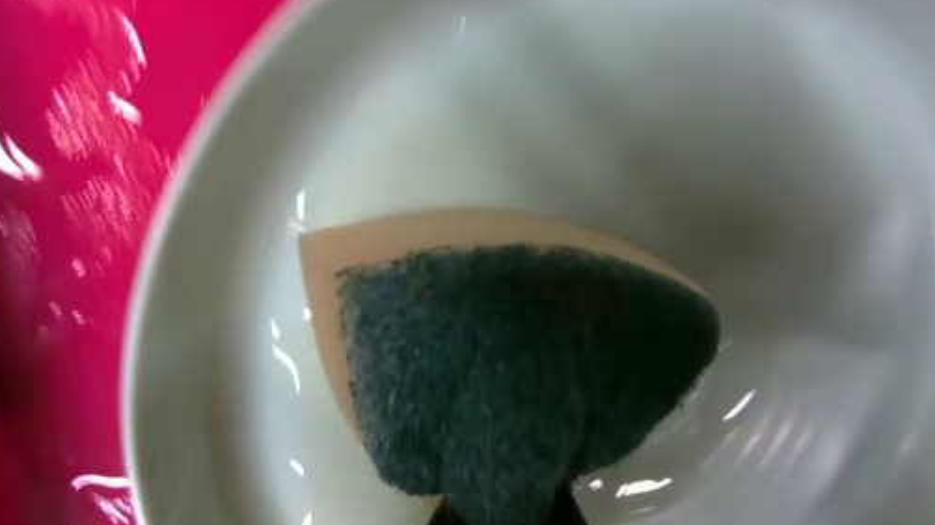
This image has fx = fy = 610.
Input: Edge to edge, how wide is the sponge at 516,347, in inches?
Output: Maybe 2.5 inches.
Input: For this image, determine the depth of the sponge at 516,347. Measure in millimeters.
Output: About 80 millimeters from the camera.
